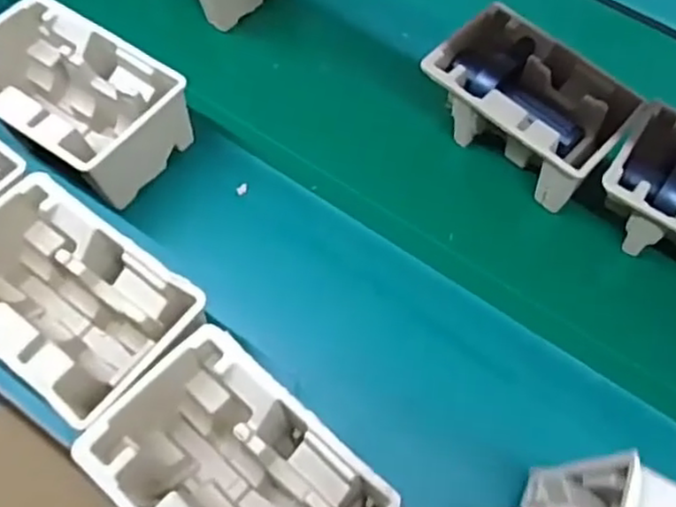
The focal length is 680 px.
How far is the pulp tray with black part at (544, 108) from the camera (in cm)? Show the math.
Endpoints: (439, 44), (600, 162)
Actual size ≈ 23.5 cm
Apparent size = √((600 - 439)² + (162 - 44)²) = 200 px
Distance from the camera = focal length · actual size / apparent size = 680 · 23.5 / 200 = 79.9 cm
